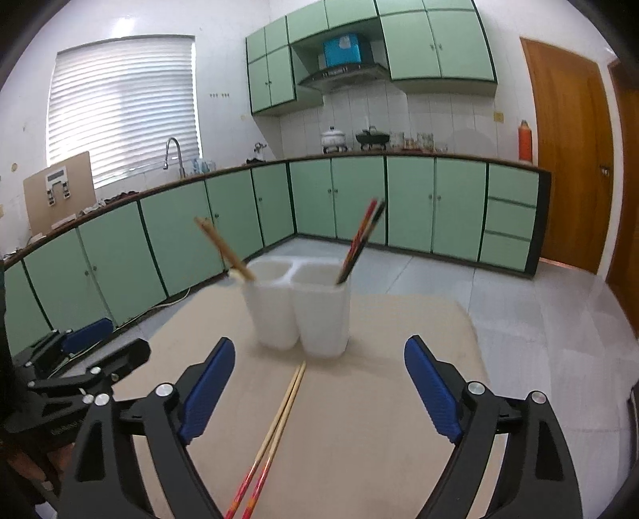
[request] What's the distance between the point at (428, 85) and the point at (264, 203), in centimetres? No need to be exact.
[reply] 167
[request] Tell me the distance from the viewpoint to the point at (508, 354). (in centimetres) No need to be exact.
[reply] 81
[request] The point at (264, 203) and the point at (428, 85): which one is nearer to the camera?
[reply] point at (428, 85)
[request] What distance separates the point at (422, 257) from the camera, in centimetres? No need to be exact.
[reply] 175
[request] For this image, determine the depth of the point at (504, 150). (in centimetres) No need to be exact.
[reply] 139
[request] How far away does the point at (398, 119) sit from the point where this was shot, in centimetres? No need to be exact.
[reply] 182
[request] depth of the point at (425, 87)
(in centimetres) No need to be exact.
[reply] 137
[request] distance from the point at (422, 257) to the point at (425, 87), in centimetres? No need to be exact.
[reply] 138
